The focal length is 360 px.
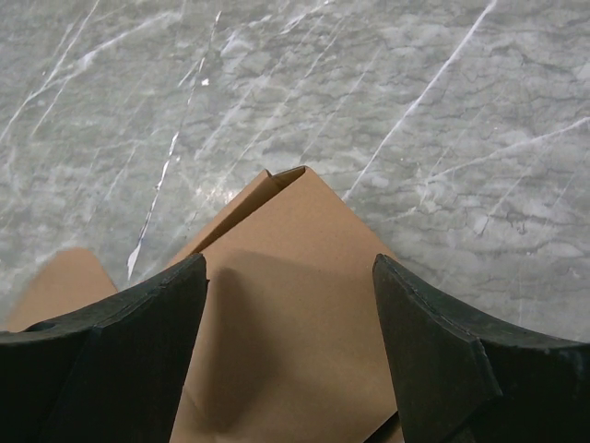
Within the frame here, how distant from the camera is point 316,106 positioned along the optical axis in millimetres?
242

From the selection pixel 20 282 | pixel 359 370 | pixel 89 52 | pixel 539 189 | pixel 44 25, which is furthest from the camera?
pixel 44 25

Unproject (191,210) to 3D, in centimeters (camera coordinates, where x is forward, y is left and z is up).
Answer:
(25.0, 7.7, 0.6)

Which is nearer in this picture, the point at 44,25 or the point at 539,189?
the point at 539,189

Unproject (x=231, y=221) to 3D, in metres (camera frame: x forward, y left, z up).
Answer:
(0.167, 0.032, -0.001)

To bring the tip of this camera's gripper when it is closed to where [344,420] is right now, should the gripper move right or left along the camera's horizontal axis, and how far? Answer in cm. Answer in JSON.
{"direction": "right", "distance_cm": 2.2}

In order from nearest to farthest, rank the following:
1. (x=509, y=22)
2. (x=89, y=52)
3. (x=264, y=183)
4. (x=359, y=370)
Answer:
(x=359, y=370) → (x=264, y=183) → (x=509, y=22) → (x=89, y=52)

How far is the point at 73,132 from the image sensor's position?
29.4 cm

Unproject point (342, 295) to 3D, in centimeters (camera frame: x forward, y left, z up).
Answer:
(15.0, -1.7, -3.1)

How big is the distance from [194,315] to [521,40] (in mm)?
239

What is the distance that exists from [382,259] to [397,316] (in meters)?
0.029

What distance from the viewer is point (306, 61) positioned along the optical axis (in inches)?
9.89

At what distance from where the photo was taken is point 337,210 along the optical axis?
0.526 feet

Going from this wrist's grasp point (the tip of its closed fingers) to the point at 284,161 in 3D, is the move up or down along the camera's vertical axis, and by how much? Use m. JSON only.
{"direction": "up", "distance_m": 0.057}

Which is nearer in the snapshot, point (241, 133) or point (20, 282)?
point (241, 133)

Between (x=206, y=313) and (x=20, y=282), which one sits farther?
(x=20, y=282)

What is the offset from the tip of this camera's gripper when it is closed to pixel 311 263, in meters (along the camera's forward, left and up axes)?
(0.006, -0.009, 0.000)

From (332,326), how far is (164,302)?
0.070 metres

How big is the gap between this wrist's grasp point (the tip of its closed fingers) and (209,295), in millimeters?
39

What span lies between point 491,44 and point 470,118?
0.165 ft

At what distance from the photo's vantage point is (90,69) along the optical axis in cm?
30.3

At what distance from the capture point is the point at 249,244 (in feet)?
0.529

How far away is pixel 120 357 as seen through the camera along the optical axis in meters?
0.080

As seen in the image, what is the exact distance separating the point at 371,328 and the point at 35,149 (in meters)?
0.313

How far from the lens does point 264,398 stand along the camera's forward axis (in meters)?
0.145

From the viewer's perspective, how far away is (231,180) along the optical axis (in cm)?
24.7

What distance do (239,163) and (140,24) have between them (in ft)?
0.532
